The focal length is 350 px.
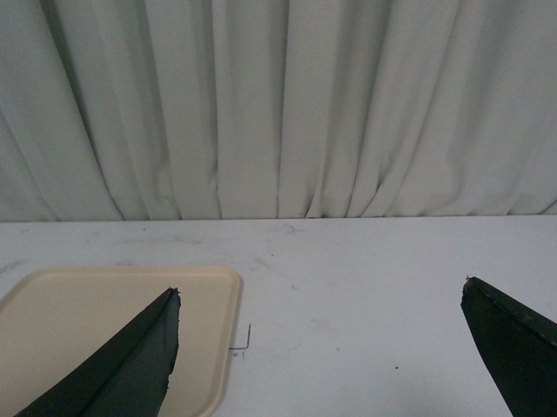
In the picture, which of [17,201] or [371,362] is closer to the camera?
[371,362]

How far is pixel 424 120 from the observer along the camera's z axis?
1.671ft

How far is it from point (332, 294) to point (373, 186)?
207 mm

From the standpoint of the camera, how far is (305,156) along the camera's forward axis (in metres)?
0.535

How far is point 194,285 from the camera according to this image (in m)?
0.481

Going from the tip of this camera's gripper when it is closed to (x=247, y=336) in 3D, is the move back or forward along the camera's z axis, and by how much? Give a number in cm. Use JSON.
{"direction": "forward", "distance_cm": 30.4}

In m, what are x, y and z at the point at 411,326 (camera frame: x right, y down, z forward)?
(0.161, 0.139, 0.421)

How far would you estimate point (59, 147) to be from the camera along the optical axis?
52.8 cm

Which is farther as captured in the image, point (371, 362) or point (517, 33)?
point (517, 33)

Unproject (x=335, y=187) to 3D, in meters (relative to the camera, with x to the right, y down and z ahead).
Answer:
(0.095, -0.043, 0.583)

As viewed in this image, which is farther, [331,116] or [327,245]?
[327,245]

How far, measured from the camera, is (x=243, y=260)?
0.530m

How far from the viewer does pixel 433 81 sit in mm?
466

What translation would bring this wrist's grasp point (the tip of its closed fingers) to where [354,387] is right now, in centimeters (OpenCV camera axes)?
(6.9, 15.6, 24.9)

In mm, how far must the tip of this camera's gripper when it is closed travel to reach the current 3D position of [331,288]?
390

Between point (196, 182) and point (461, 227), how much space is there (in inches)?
18.59

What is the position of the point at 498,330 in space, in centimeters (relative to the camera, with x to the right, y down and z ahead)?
(5.4, 2.9, 8.4)

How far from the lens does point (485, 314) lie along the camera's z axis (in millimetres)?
89

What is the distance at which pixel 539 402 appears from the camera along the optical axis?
0.245ft

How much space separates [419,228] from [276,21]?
16.13 inches

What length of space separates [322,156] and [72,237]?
1.430ft

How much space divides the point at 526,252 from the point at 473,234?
81mm

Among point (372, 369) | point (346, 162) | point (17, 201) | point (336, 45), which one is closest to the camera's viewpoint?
point (372, 369)

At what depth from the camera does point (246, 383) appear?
352 mm

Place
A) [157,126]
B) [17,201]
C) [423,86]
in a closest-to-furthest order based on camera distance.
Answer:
[423,86] < [157,126] < [17,201]

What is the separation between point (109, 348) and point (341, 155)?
50.7 centimetres

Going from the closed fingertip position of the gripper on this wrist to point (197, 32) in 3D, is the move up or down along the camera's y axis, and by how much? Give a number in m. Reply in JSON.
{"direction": "up", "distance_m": 0.251}
